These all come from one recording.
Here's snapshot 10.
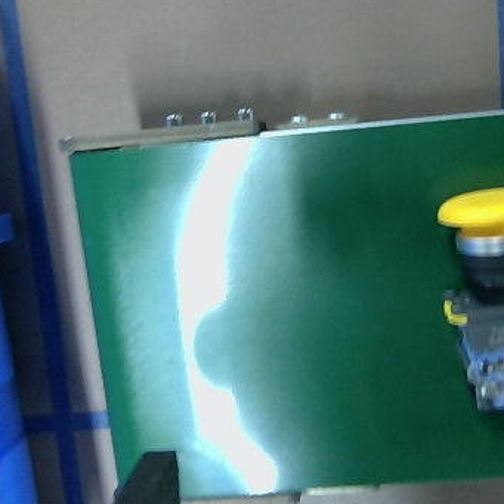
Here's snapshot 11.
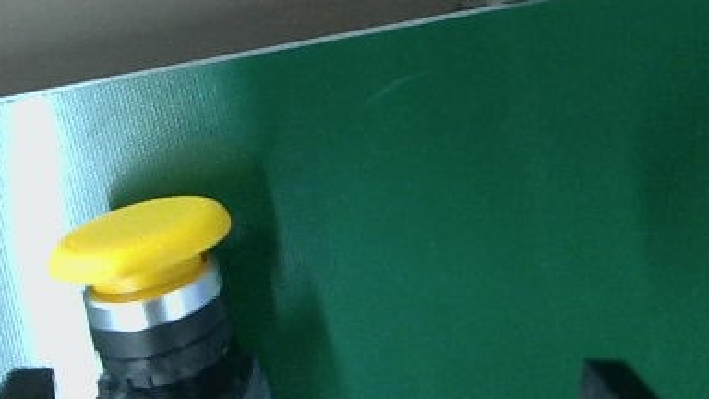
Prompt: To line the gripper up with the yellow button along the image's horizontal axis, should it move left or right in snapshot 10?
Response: Right.

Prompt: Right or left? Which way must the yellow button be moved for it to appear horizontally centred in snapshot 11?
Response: Right.

